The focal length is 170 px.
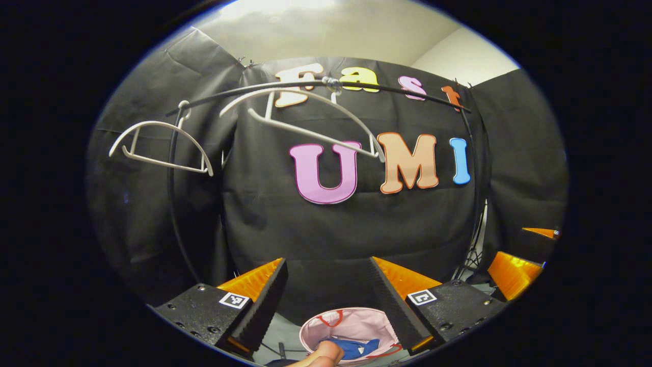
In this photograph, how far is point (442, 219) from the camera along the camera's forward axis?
2.180 ft

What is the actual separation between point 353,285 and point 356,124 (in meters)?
0.882

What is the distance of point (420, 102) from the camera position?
26.40 inches

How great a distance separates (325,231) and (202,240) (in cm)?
52.5

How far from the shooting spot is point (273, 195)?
0.676 metres

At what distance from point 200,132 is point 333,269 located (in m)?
0.876

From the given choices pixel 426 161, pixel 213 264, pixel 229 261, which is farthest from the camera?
pixel 426 161

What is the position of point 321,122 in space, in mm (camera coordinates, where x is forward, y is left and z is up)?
(674, 16, 318)

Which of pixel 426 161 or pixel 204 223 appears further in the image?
pixel 426 161

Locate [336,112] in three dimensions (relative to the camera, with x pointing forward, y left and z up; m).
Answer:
(0.672, -0.051, 0.378)

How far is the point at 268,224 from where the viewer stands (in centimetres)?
66.4

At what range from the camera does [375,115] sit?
0.663 metres

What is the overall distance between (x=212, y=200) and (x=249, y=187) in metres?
0.177

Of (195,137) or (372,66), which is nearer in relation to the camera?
(195,137)

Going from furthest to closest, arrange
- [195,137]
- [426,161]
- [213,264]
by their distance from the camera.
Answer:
[426,161] > [213,264] > [195,137]

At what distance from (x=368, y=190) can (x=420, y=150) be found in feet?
1.114

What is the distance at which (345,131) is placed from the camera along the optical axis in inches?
26.51

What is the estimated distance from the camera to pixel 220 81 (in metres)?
0.498

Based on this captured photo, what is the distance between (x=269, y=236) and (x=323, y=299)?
0.507 meters

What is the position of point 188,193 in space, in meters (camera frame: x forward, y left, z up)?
(0.409, 0.468, -0.032)

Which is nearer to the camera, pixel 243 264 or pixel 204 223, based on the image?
pixel 204 223

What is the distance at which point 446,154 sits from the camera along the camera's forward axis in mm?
664

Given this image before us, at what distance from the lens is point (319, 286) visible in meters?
0.677
